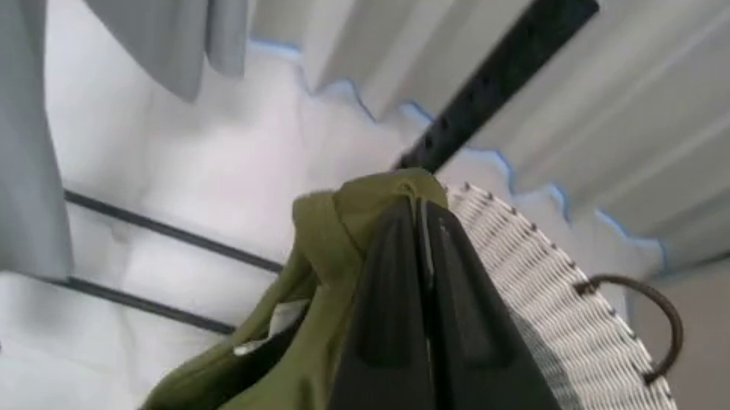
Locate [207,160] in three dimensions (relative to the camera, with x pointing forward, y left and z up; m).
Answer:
(0.995, 0.316, 0.088)

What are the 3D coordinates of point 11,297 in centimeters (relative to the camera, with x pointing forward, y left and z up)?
(75.2, 54.6, -14.3)

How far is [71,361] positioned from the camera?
2.440 ft

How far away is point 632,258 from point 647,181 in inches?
11.41

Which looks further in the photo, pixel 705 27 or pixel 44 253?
pixel 705 27

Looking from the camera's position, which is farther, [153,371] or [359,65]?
[359,65]

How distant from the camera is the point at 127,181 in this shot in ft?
3.00

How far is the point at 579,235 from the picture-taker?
133.9 centimetres

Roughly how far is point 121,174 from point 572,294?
79.6 cm

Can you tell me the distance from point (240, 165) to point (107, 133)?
0.25 m

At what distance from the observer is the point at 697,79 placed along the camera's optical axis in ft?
3.08

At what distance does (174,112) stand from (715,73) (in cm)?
106.2

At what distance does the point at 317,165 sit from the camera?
42.85 inches

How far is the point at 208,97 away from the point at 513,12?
651 millimetres

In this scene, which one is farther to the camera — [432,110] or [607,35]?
[432,110]

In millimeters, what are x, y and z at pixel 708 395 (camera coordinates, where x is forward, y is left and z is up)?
(1010, -739, -410)

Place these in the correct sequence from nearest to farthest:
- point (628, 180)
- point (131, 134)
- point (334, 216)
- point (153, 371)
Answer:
point (334, 216), point (153, 371), point (131, 134), point (628, 180)

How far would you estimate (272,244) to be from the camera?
3.137 feet

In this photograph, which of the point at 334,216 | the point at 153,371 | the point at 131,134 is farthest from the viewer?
the point at 131,134

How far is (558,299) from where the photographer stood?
652 millimetres

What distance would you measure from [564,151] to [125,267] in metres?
0.96

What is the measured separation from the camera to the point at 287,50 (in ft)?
3.96

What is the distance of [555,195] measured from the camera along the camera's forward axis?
4.471ft
